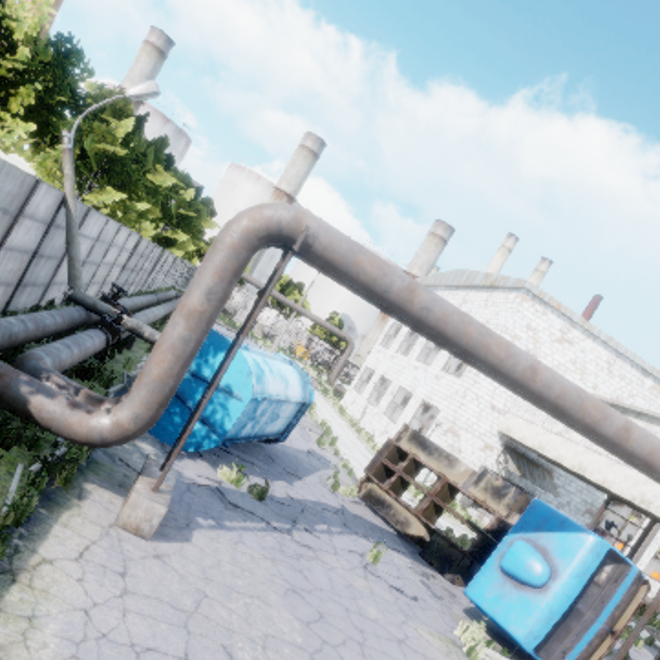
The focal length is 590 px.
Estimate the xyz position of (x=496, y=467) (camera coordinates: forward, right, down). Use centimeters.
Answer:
(2951, 853, 718)

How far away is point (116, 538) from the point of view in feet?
25.9

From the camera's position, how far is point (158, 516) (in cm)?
830

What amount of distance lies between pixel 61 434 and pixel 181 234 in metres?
46.8

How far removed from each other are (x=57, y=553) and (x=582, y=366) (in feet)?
92.4

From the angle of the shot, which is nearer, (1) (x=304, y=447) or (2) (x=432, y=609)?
(2) (x=432, y=609)

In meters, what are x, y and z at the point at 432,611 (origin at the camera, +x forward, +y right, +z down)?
(12.21, 2.25, 6.21)

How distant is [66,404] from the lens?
8.22 m

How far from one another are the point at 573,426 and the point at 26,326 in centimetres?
1042

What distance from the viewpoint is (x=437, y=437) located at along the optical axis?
2883cm

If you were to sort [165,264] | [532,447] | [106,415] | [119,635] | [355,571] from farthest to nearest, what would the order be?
[165,264] → [532,447] → [355,571] → [106,415] → [119,635]

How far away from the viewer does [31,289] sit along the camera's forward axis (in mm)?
17693

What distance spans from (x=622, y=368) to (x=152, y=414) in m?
28.1

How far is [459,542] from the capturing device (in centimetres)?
2054

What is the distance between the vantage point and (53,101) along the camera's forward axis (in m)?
21.6

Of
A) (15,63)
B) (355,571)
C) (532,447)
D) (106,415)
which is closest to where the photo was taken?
(106,415)

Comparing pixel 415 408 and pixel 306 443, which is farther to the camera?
pixel 415 408

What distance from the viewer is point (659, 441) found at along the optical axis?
9.93 m

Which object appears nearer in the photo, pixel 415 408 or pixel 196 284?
pixel 196 284

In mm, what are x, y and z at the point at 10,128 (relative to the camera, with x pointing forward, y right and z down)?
(19491, -10266, -6293)

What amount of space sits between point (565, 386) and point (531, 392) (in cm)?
57

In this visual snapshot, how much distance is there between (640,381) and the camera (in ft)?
100

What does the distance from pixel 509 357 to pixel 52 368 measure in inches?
286
